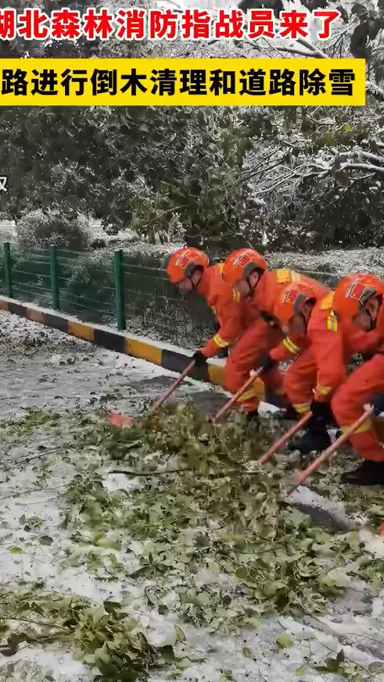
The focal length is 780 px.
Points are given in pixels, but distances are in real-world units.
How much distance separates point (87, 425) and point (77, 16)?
222 centimetres

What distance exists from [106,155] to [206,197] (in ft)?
3.06

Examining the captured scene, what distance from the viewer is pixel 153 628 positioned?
2.40 m

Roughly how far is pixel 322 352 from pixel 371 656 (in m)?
1.64

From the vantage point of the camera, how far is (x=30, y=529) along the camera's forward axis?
315 centimetres

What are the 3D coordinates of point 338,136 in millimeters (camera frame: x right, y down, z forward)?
(722, -1013, 3902)

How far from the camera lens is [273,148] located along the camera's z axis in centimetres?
435

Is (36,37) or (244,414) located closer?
(36,37)

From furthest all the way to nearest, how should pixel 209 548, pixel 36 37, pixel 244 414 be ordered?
pixel 244 414 > pixel 36 37 > pixel 209 548

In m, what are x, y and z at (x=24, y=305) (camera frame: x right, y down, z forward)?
(-1.73, -0.37, 7.99)

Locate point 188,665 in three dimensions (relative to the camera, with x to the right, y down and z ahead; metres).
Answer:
(-0.01, 0.93, 2.18)

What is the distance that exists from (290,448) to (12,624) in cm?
192

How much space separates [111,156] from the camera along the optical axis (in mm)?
5589

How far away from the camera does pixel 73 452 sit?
4.09m

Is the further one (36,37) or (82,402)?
(82,402)

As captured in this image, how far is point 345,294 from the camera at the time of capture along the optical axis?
10.8 ft

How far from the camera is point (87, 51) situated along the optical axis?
11.4 feet

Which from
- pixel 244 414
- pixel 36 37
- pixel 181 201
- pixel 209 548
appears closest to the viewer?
pixel 209 548

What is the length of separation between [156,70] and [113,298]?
11.1 ft

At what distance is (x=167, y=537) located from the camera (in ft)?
9.87

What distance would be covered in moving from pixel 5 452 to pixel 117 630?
1983 mm

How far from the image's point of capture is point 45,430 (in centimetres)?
446

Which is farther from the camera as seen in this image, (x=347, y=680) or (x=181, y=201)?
(x=181, y=201)
